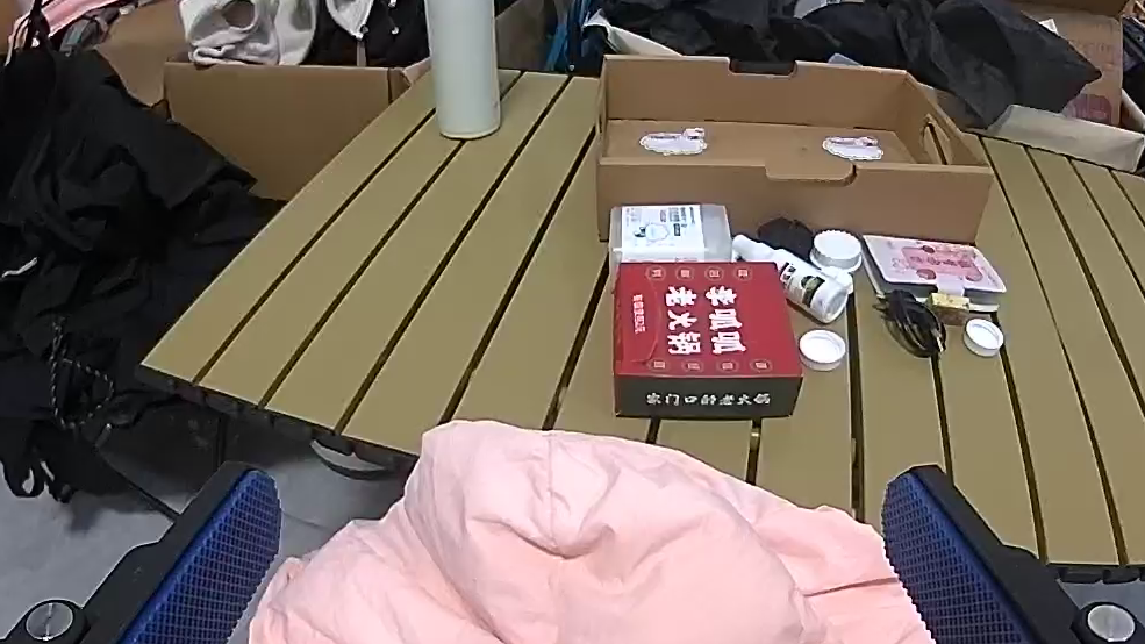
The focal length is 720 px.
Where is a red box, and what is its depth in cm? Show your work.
Position in the image: (702, 333)
Edge pixels: (614, 341), (795, 341)
Size in pixels = 795 - 614 = 181 px
Physical size ~ 10.6 cm
Depth = focal length * physical size / size in pixels = 720 * 10.6 / 181 = 42.2 cm
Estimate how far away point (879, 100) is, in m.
0.667
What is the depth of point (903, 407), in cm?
40.2
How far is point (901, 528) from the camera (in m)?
0.099
